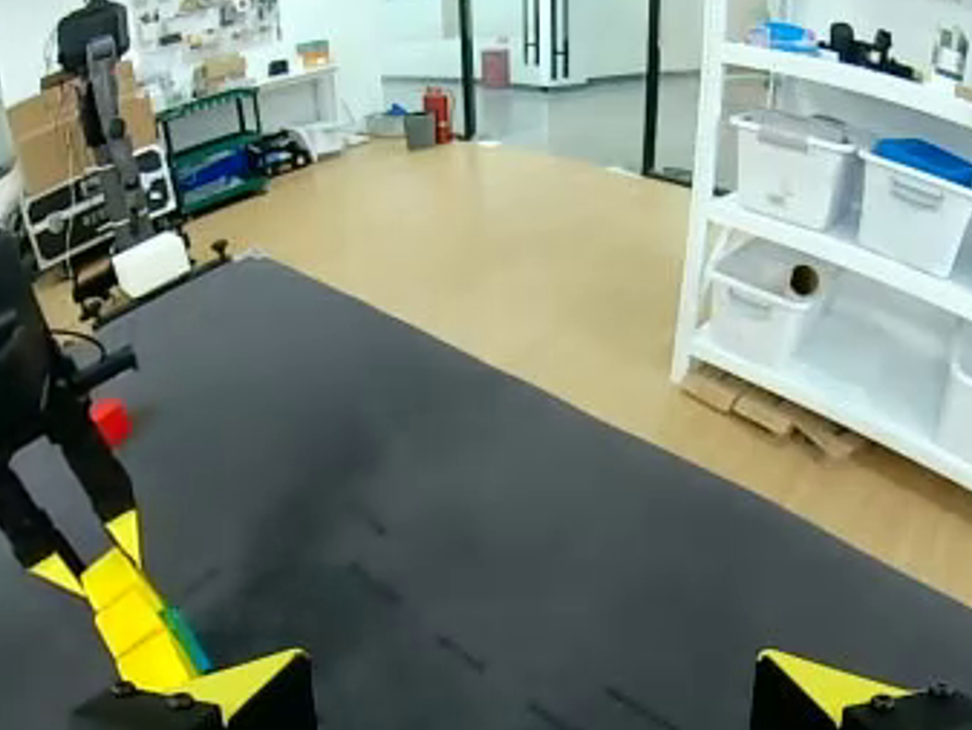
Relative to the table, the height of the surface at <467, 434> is 0cm.
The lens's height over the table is 30cm.
